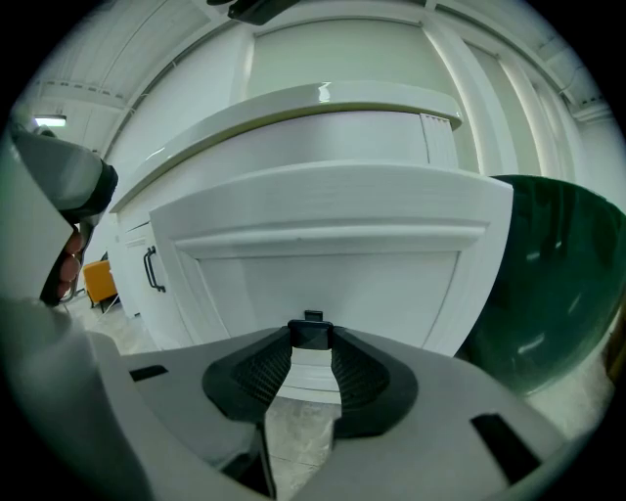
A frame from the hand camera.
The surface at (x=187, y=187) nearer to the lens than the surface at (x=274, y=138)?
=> nope
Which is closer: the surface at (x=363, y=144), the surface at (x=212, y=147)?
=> surface at (x=363, y=144)
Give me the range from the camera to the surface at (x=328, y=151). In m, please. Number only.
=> 0.170
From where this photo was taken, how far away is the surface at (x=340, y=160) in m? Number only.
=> 0.169
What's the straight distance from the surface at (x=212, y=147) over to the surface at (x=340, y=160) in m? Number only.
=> 0.217
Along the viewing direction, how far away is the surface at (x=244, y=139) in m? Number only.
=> 0.182
